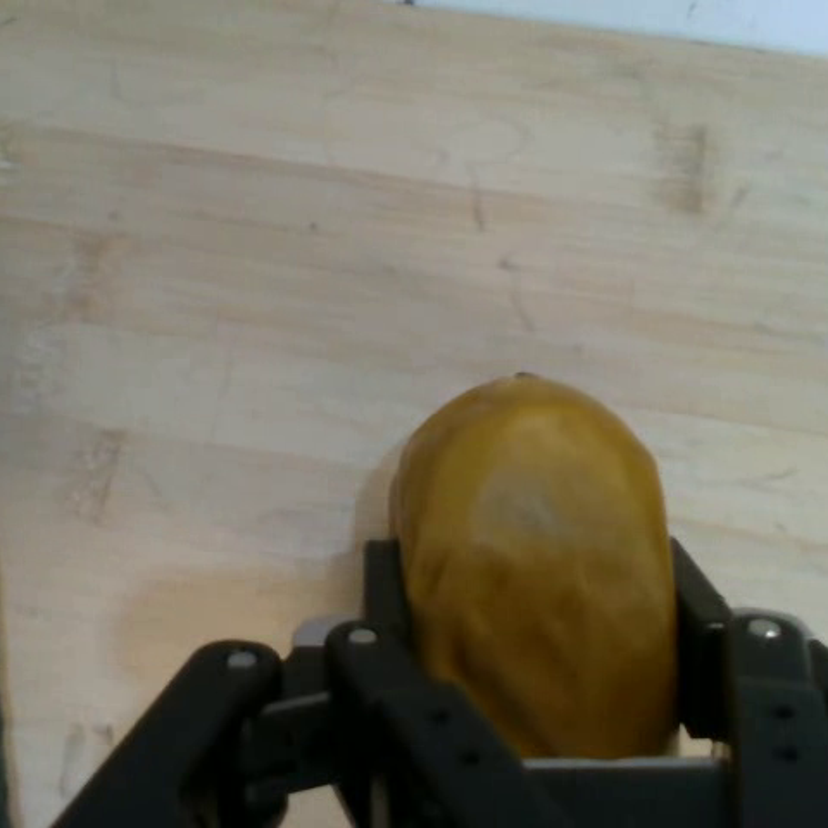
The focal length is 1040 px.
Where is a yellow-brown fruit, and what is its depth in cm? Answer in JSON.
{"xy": [537, 561], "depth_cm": 14.9}
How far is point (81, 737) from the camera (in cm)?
23.3
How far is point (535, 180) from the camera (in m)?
0.253
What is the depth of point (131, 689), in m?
0.235
